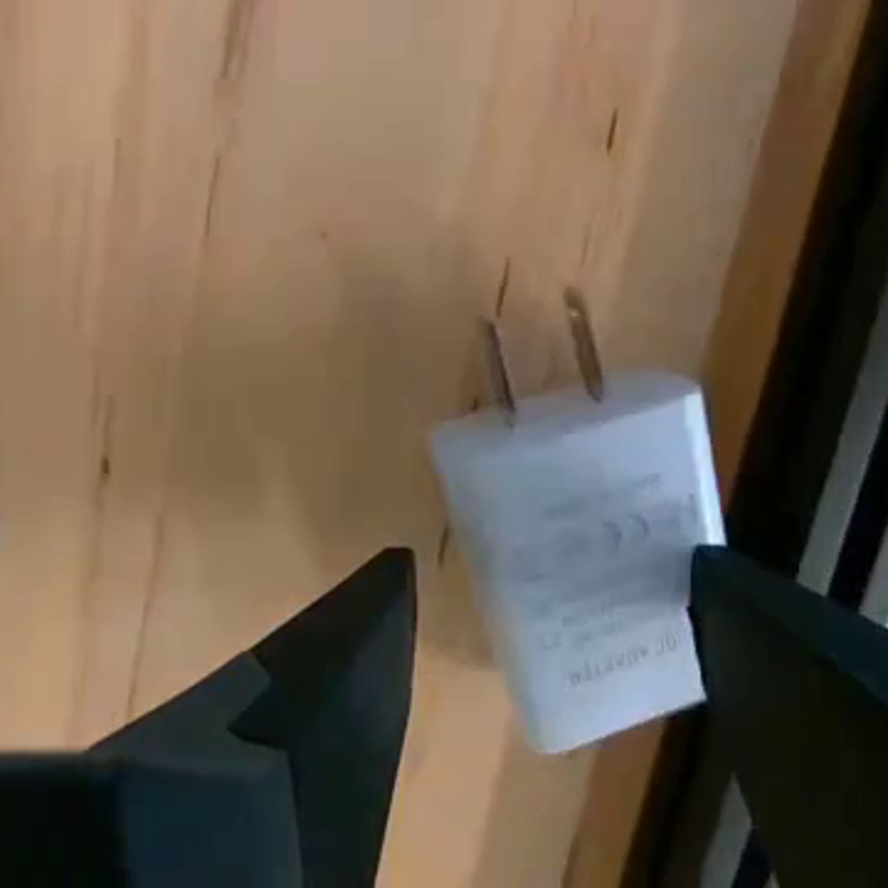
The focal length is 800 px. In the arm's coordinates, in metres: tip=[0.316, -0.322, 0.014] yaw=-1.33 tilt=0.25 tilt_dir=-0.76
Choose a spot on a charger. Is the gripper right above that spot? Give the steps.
Charger: at (585, 568)
Going straight down, the gripper lands at: (560, 583)
Gap right in the image ≈ 0.002 m
Gap up in the image ≈ 0.004 m
Image right, in the arm's axes = (cos(yaw), sin(yaw)) = (cos(-1.33), sin(-1.33)) = (0.238, -0.971)
Image up, in the arm's axes = (-sin(yaw), cos(yaw)) = (0.971, 0.238)
Move = gap right * image right + gap up * image up = 0.002 * (0.238, -0.971) + 0.004 * (0.971, 0.238) = (0.004, -0.001) m
New position = tip + move = (0.316, -0.322) + (0.004, -0.001) = (0.320, -0.323) m
Length of the move = sqrt(0.004^2 + (-0.001)^2) = 0.004 m
Lined up (within 0.02 m)? 0.004 < 0.02, so yes
